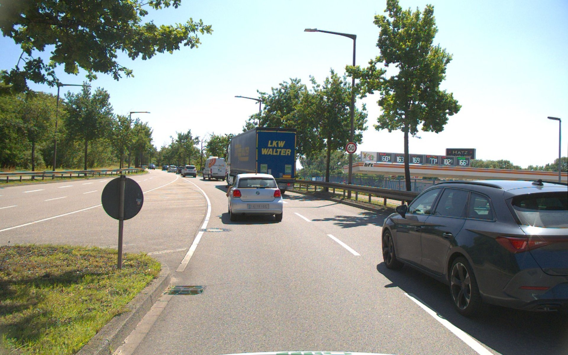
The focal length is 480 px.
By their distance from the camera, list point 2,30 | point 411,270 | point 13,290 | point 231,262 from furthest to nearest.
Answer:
point 231,262, point 411,270, point 13,290, point 2,30

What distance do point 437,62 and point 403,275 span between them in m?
12.1

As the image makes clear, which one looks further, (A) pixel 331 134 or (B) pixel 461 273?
(A) pixel 331 134

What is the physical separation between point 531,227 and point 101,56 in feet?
19.1

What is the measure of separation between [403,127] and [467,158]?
1408 inches

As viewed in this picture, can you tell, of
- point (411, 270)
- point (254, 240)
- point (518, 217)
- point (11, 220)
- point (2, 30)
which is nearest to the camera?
point (518, 217)

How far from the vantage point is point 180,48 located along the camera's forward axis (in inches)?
309

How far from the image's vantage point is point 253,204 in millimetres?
14237

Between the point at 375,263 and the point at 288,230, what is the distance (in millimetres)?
4445

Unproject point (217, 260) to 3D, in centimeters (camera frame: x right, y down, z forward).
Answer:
(-128, 147, 858)

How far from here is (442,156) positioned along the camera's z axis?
167 feet

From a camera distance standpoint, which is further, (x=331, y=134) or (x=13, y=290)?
(x=331, y=134)

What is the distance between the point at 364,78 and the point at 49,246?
520 inches

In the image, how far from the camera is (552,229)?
4.27 metres

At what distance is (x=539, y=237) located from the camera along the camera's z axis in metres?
4.30

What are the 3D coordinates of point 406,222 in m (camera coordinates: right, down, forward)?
(1.80, 0.71, 7.31)

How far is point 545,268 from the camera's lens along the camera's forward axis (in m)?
4.20

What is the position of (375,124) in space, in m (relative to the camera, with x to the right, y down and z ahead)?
(3.70, -2.01, 20.34)

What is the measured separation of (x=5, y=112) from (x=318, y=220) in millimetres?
40123

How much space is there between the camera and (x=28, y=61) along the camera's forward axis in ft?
21.5

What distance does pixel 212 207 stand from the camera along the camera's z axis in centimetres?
2013

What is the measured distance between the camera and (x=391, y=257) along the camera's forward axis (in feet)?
26.3

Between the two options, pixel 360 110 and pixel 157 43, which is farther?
pixel 360 110
